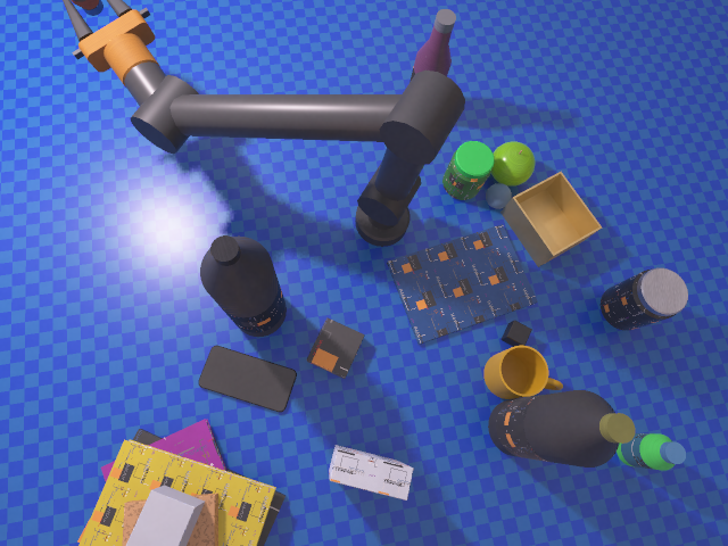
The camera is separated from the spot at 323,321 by 33.6 inches.
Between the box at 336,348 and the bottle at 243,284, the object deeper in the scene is the box.
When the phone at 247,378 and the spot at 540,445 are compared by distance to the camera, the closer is the spot at 540,445.
